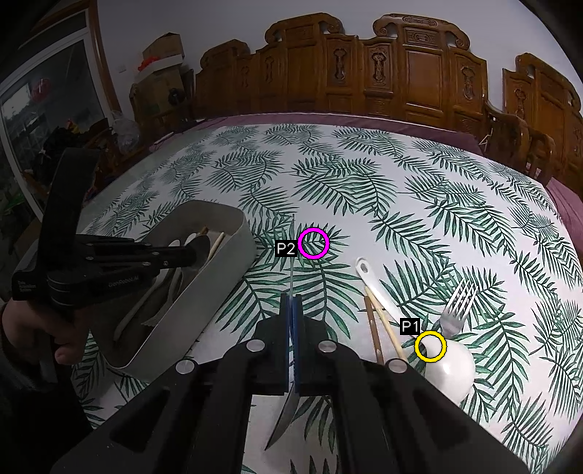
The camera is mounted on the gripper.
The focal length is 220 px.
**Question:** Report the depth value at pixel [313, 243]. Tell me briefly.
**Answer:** About 26.3cm.

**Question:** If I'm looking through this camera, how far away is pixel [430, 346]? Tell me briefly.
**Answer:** Maybe 14.4cm.

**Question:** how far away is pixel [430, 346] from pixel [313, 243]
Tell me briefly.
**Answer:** Just about 17.1cm.

